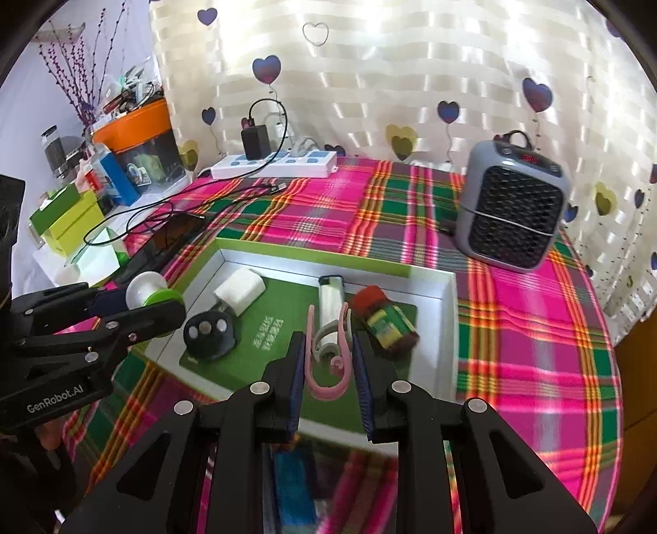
camera to the spot at pixel <522, 408> distance pls
Options: 64 millimeters | 133 millimeters | 31 millimeters
-> 133 millimeters
Work out how far the white lighter at pixel <331, 304> is from the spot at pixel <531, 227>.
Options: 145 millimeters | 211 millimeters
-> 211 millimeters
Estimate the camera's range to the spot at pixel <425, 250>.
Options: 467 millimeters | 261 millimeters | 834 millimeters | 146 millimeters
-> 261 millimeters
Compare the white lighter at pixel <331, 304> with the pink clip at pixel <331, 393>: which one is closer to the camera?
Options: the pink clip | the white lighter
-> the pink clip
Which is nearer to the camera, would you say: the spot at pixel <273, 486> or the spot at pixel <302, 173>?
Options: the spot at pixel <273, 486> | the spot at pixel <302, 173>
-> the spot at pixel <273, 486>
Camera distance of the spot at pixel <531, 227>?
Options: 117 millimeters | 184 millimeters
-> 184 millimeters
What distance is the spot at pixel <329, 417> from the camera at?
Options: 80 millimeters | 154 millimeters
-> 154 millimeters
How much distance separates the camera from the spot at pixel <454, 362>?
Options: 82 millimeters | 140 millimeters
-> 140 millimeters
